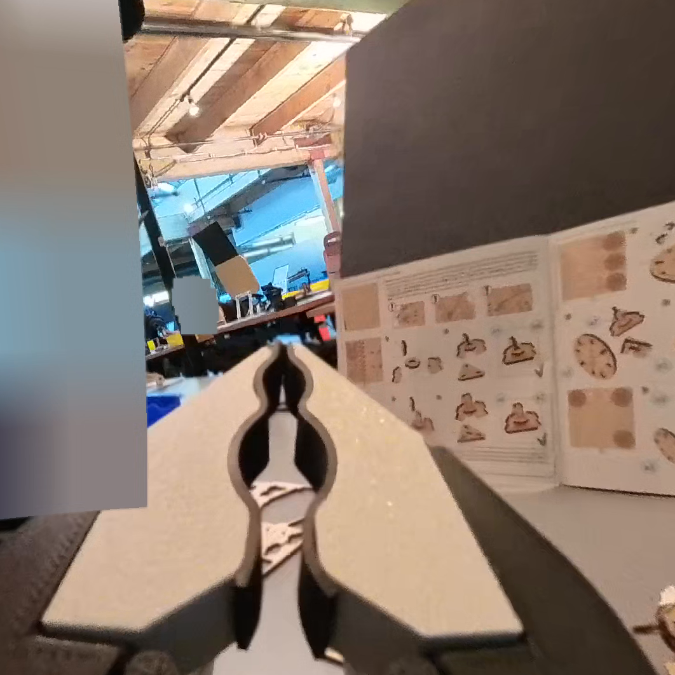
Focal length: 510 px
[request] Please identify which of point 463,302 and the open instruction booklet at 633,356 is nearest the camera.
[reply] the open instruction booklet at 633,356
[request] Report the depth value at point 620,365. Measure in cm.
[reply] around 33.4 centimeters
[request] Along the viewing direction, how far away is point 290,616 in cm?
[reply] around 27.6 centimeters
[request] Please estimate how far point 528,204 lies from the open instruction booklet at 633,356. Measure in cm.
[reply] around 14.2 centimeters
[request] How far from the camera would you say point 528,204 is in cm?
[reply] around 41.3 centimeters
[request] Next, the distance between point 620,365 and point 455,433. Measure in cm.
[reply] around 11.7 centimeters
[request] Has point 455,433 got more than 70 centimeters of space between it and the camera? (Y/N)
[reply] N
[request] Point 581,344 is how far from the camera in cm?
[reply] around 35.0 centimeters
